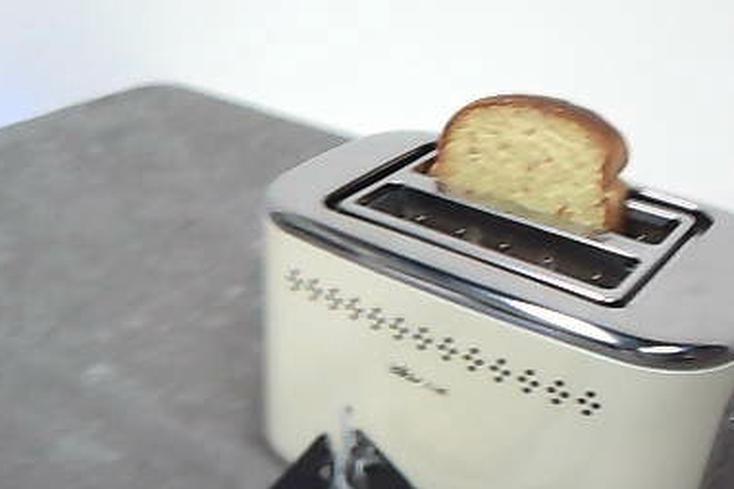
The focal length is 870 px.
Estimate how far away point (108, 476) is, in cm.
52.2
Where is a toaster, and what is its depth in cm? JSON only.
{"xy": [551, 376], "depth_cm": 36.2}
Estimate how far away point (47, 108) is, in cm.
132.2
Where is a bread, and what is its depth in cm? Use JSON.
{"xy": [526, 154], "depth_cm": 44.5}
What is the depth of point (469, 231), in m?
0.42
